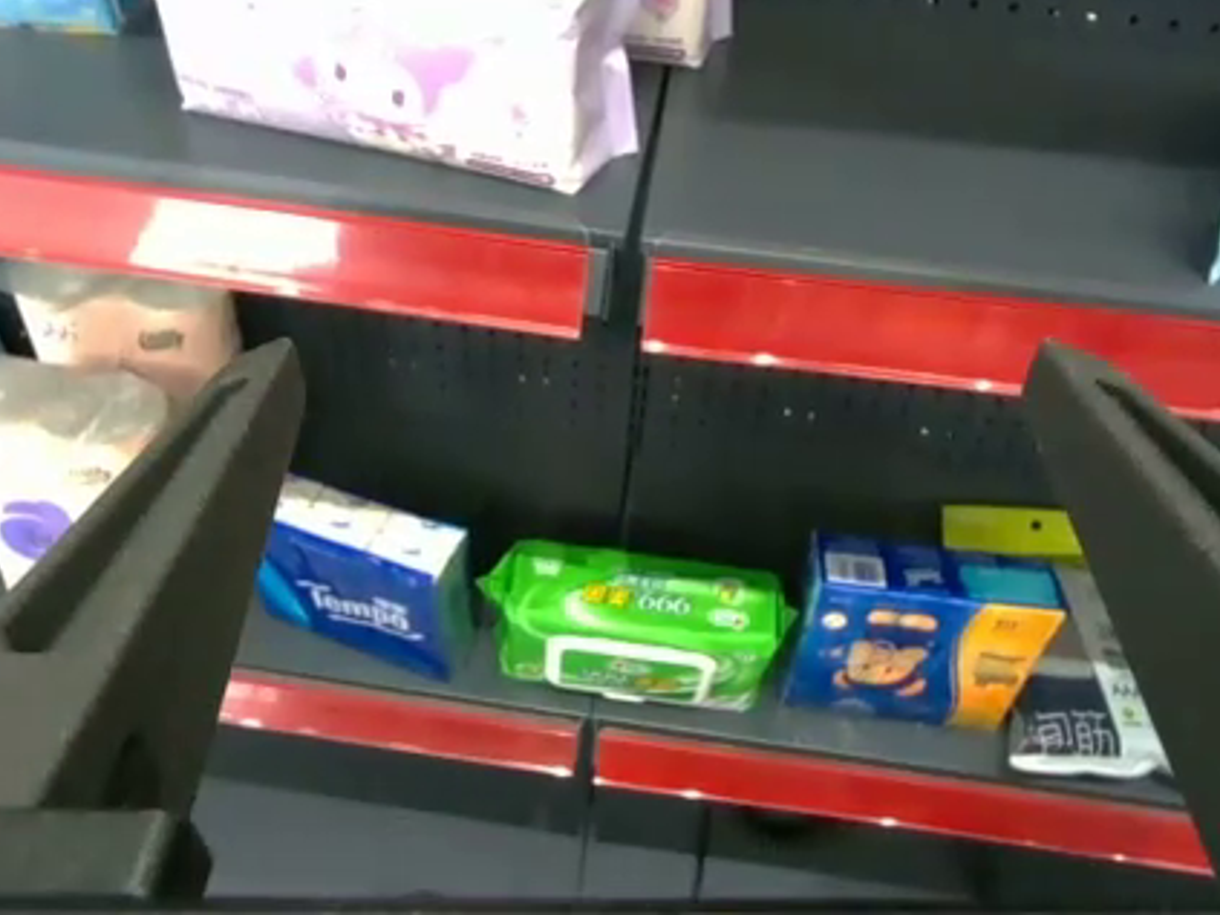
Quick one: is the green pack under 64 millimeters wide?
nope

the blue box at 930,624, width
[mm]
157 millimeters

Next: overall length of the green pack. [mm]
181 millimeters

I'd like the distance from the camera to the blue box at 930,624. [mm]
606 millimeters

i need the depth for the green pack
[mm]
607 millimeters

